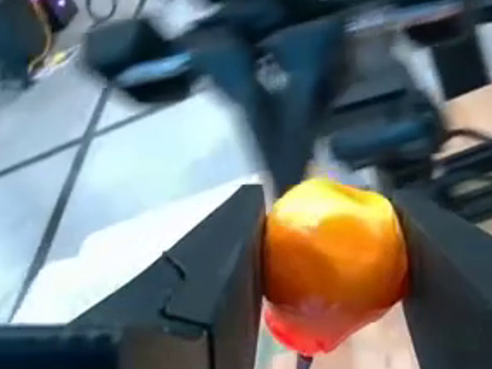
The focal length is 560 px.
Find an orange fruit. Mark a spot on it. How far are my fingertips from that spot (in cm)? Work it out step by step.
Where the fingertips would meet: pixel (329, 211), depth ≈ 11.0 cm
Orange fruit: pixel (332, 249), depth ≈ 9.0 cm
Ahead = object depth − fingertip depth = 9.0 − 11.0 = -2.0 cm
Right of the fingertips ≈ -0.1 cm
Down from the fingertips ≈ 0.3 cm
Straight-line distance = √(ahead² + right² + down²) = √((-2.0)² + (-0.1)² + 0.3²) = 2.0 cm
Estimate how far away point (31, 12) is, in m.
3.992
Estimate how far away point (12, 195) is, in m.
2.708
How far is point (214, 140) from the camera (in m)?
2.424
